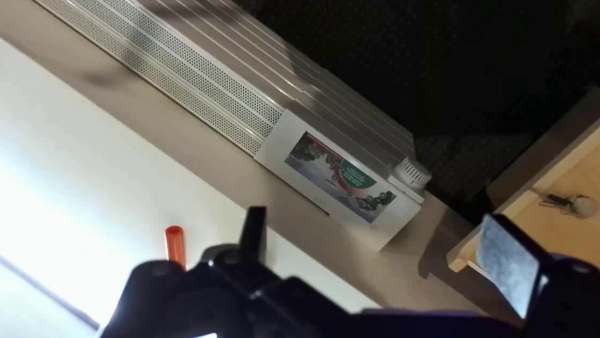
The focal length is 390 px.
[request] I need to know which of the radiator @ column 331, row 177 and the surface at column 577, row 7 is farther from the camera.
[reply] The surface at column 577, row 7 sits farther back.
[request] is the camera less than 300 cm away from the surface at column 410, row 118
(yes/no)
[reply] yes
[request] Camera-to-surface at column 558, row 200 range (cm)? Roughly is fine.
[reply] Close to 57 cm.
